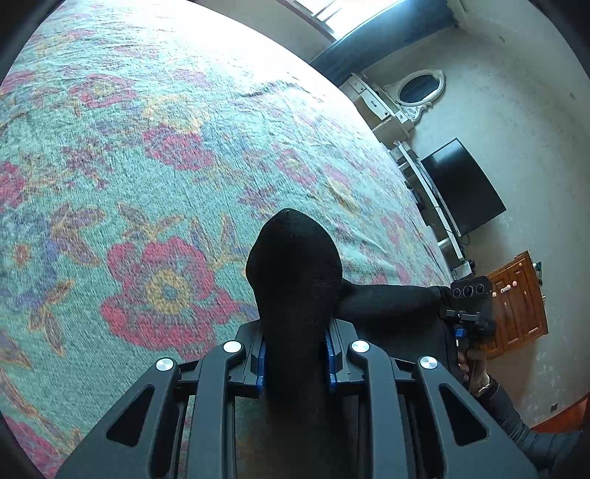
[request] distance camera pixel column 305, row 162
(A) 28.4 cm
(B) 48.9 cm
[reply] A
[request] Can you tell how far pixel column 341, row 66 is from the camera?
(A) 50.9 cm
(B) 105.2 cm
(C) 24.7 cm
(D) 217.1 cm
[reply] D
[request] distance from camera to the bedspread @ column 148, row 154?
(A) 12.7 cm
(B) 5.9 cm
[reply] A
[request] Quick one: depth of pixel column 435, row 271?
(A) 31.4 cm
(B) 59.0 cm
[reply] B
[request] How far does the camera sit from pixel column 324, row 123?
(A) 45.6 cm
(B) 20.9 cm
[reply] A
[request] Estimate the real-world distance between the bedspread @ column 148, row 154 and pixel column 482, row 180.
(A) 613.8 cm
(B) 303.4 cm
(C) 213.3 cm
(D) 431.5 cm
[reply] C
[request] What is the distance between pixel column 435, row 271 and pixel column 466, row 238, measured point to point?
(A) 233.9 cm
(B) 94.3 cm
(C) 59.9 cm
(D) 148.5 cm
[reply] D
